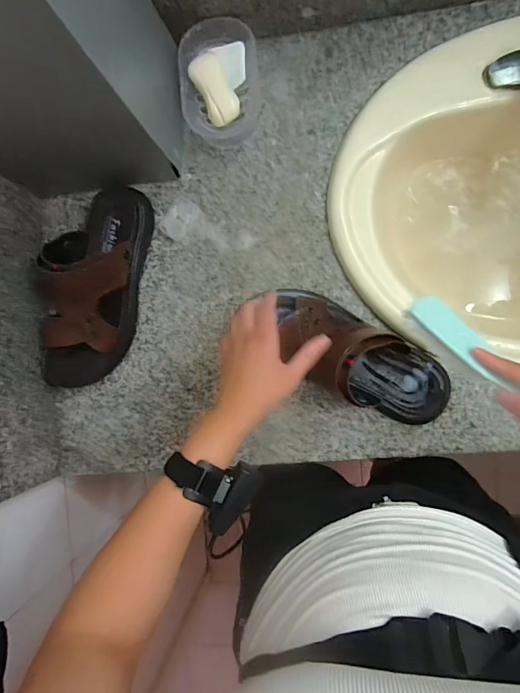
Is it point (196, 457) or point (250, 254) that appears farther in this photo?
point (250, 254)

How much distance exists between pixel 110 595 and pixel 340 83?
0.65 meters

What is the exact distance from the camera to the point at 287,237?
581mm

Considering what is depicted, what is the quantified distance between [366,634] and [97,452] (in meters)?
0.44

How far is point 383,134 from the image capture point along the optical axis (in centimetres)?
54.6

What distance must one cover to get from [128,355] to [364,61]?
0.52 metres

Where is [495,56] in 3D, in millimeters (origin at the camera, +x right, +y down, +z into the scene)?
(296, -366, 528)

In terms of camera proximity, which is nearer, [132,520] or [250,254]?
[132,520]

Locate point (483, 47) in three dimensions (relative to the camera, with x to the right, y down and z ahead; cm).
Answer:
(28.6, -38.3, 53.7)

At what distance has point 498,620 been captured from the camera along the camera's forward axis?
29.5cm

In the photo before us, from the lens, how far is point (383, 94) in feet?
1.84

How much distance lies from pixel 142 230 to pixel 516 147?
54.2cm

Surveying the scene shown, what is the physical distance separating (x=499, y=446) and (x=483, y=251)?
0.29 m

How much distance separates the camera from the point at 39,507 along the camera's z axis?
57.4 centimetres

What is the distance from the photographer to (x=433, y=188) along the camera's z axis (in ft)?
2.06

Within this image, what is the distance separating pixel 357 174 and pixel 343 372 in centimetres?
27.1

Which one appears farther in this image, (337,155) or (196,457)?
(337,155)

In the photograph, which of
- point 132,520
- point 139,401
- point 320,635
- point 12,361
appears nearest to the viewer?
point 320,635

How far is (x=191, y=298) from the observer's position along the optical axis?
0.59 meters

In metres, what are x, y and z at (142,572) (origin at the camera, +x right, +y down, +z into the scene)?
(-0.097, 0.186, 0.346)

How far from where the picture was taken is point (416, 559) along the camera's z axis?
0.33m

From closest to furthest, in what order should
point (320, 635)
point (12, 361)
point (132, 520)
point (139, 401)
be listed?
1. point (320, 635)
2. point (132, 520)
3. point (12, 361)
4. point (139, 401)

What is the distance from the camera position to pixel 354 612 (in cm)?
31.2
